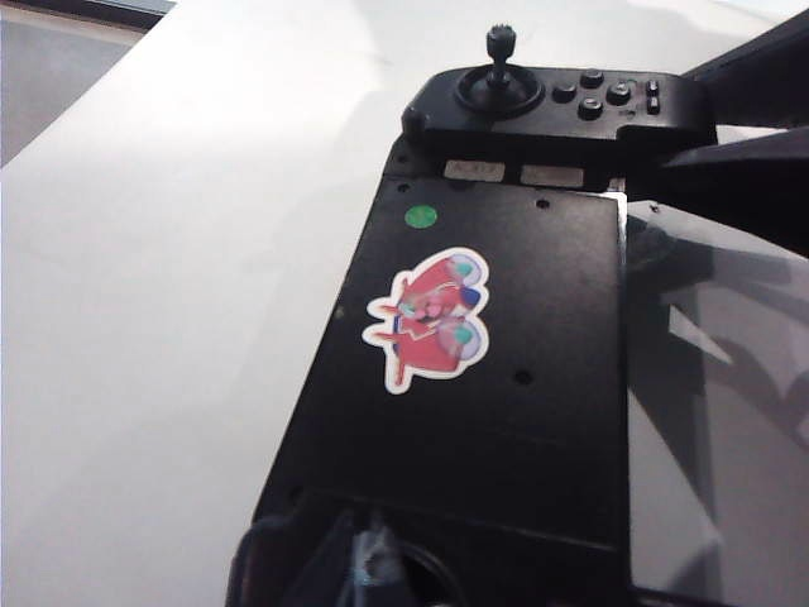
the glossy paper sticker offset left or right of the gripper = 1.3 centimetres right
the glossy paper sticker offset from the fingertips along pointing direction = 6.6 centimetres
